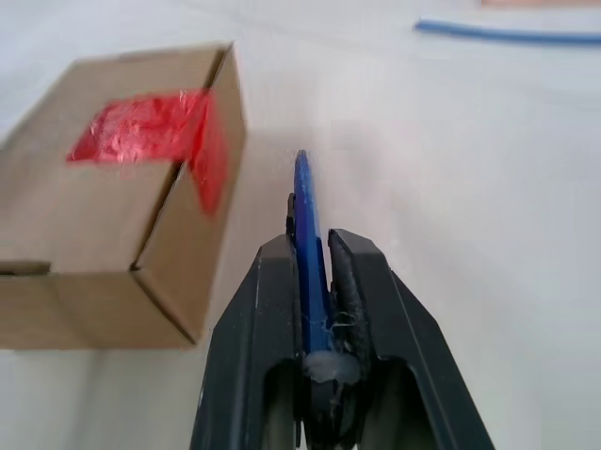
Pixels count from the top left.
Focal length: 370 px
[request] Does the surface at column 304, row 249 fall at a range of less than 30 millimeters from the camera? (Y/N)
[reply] N.
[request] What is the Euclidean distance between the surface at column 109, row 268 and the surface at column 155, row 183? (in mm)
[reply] 39
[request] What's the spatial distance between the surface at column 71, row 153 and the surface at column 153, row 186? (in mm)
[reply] 53
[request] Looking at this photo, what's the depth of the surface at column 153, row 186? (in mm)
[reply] 139
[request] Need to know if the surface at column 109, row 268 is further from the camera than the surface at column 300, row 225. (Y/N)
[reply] Y.
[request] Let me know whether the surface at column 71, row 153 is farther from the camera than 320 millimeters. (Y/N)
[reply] N.
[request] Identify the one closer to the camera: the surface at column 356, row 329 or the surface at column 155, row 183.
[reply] surface at column 356, row 329
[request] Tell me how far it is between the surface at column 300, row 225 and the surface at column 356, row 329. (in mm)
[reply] 35
